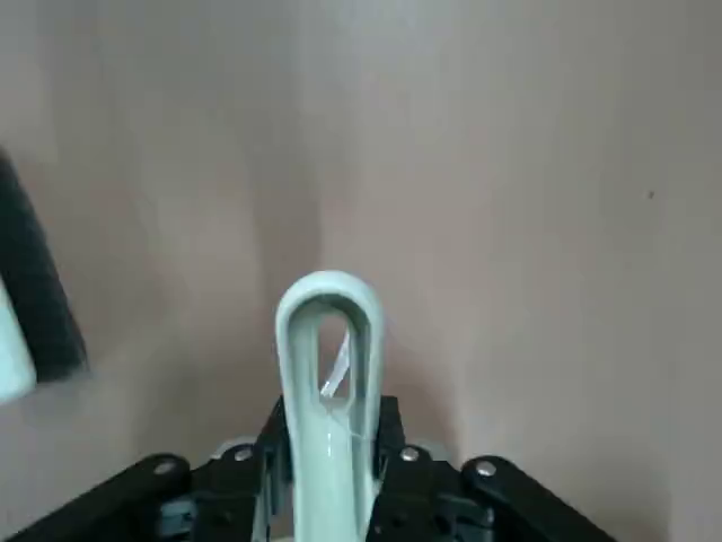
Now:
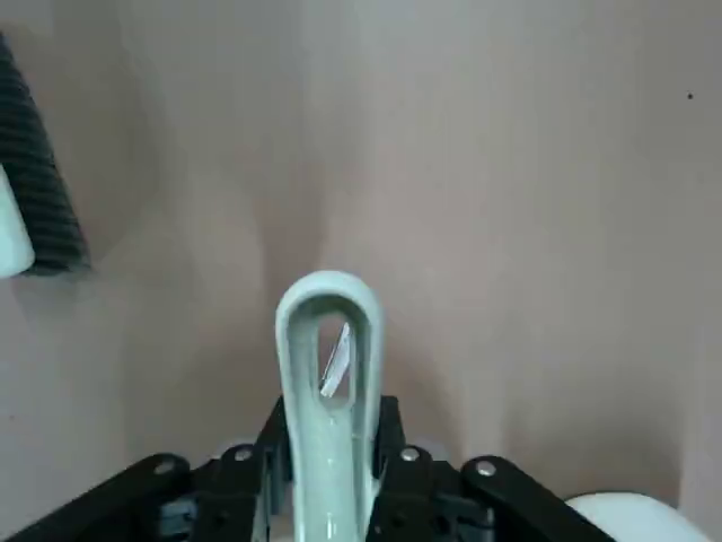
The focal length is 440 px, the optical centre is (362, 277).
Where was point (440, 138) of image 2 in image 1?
[420, 240]
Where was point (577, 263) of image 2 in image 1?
[555, 349]
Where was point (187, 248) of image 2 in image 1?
[183, 350]
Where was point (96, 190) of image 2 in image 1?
[95, 299]
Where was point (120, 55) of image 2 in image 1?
[118, 177]
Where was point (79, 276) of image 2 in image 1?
[79, 384]
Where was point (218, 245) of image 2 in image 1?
[212, 346]
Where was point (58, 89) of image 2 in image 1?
[60, 209]
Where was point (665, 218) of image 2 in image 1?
[636, 303]
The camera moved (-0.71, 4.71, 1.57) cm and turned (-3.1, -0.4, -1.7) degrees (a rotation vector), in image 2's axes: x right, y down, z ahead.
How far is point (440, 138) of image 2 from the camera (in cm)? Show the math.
Same point in image 1: (420, 240)
Lens distortion: small
With the camera's turn undone = (420, 240) rotated by (3.1, 0.4, 1.7) degrees = (425, 218)
Shift in y = 218 - 138 = 80 px
Pixels from centre = 218 - 277 = -59 px
Depth = (focal length * move down - pixels from centre * move ahead) / shift = (440 * 4.71 - (-59) * 1.57) / 80 = (2072.4 - (-92.63)) / 80 = 2165.03 / 80 = 27.1 cm
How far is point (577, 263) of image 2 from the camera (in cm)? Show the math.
Same point in image 1: (555, 349)
Lens distortion: small
With the camera's turn undone = (555, 349) rotated by (3.1, 0.4, 1.7) degrees = (555, 331)
Shift in y = 331 - 263 = 68 px
Pixels from centre = 331 - 277 = 54 px
Depth = (focal length * move down - pixels from centre * move ahead) / shift = (440 * 4.71 - 54 * 1.57) / 68 = (2072.4 - 84.78) / 68 = 1987.62 / 68 = 29.2 cm
